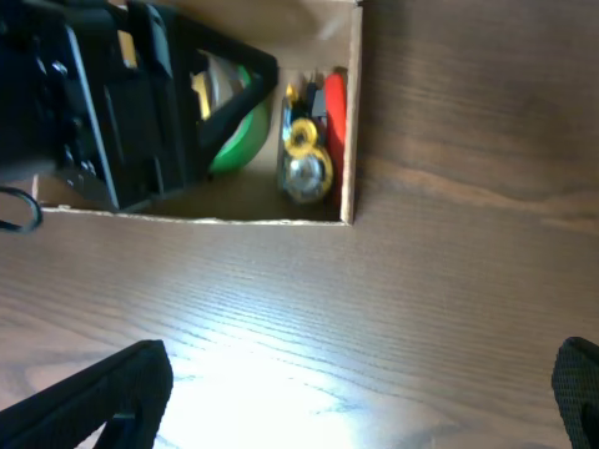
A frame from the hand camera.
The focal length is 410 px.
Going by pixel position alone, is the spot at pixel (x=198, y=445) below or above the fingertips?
The spot at pixel (x=198, y=445) appears below the fingertips in the photo.

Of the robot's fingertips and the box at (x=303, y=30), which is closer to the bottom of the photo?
The robot's fingertips are nearer the bottom of the photo than the box at (x=303, y=30).

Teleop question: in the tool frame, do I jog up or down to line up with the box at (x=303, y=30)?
You'd move up.

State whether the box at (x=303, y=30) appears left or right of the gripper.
Left for the box at (x=303, y=30).

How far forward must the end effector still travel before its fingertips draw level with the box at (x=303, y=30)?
Approx. 23.6 cm.

